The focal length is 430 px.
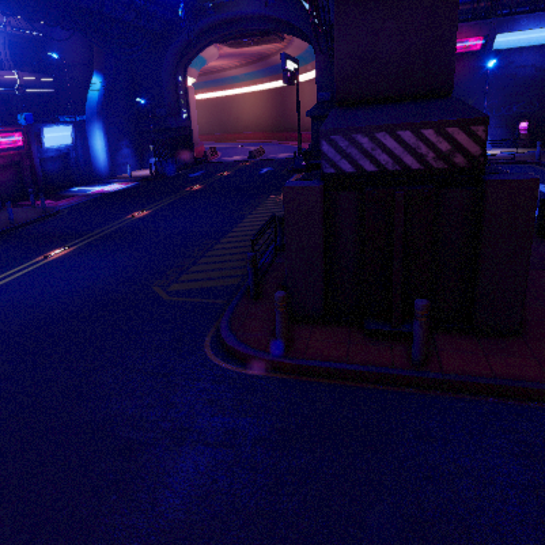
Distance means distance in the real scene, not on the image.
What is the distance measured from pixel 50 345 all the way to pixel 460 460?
7391 millimetres

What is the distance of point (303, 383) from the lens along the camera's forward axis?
7.25 metres

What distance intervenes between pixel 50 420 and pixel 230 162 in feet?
121

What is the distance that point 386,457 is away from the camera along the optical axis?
19.0 ft

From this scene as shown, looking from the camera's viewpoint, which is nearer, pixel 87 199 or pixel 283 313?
pixel 283 313

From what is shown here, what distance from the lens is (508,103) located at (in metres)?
33.4

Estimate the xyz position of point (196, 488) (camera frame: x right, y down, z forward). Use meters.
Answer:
(-0.95, 2.57, 5.29)

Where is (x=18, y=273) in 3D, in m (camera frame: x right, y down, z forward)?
(-8.11, 0.05, 12.90)

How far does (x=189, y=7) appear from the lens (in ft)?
101

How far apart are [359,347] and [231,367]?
7.37 ft

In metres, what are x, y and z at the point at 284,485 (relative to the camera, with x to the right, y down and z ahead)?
(0.10, 2.50, 5.35)

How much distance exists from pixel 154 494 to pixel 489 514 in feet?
12.0

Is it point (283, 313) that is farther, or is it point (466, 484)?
point (283, 313)

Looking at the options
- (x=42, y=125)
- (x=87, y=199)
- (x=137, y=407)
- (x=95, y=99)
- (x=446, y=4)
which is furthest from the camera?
(x=95, y=99)

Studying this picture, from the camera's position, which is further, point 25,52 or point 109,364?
point 25,52

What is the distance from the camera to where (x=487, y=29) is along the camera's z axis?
31024 millimetres

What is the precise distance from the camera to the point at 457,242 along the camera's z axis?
797cm

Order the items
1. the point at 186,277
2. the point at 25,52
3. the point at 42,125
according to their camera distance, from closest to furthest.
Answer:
the point at 186,277, the point at 42,125, the point at 25,52

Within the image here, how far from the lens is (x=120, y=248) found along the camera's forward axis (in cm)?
1511

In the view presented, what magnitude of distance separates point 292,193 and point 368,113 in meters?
1.98

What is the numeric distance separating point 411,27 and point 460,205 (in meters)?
3.16

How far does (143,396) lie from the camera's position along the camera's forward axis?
22.9 ft

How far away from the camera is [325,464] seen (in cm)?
567
